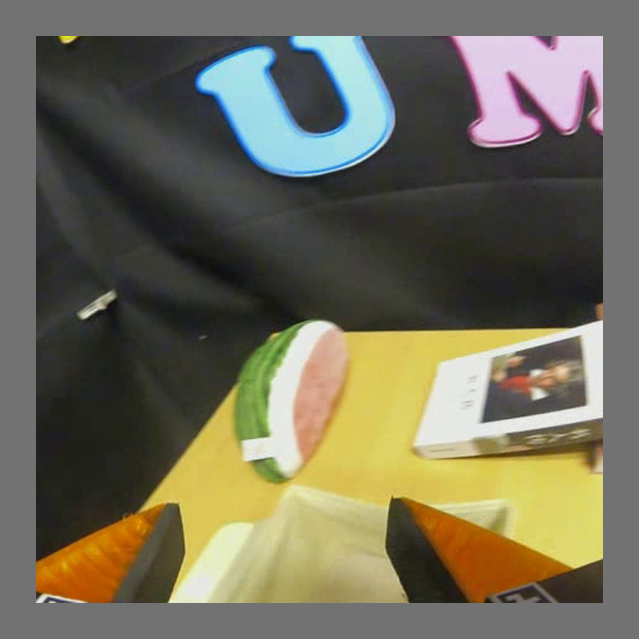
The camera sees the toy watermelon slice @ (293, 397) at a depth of fifty-nine centimetres.
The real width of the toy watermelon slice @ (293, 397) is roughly sixteen centimetres.
